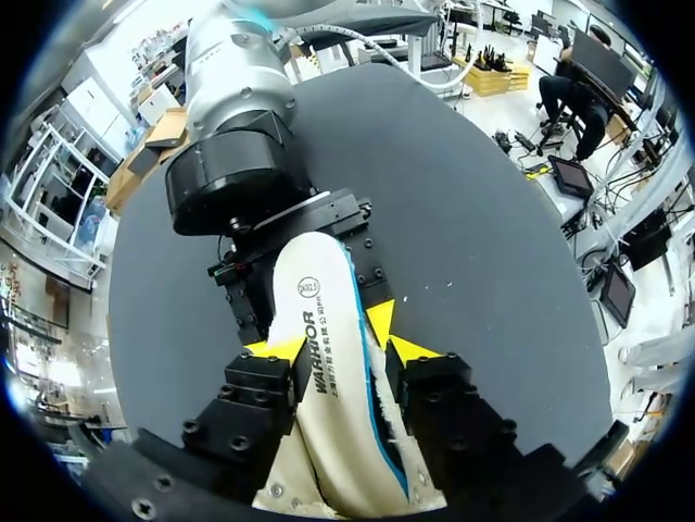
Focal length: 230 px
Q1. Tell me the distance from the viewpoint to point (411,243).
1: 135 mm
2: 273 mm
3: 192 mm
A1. 3: 192 mm

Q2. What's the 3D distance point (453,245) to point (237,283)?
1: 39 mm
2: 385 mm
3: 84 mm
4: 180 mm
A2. 4: 180 mm

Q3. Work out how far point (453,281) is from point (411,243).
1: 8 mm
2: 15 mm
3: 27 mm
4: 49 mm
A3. 4: 49 mm

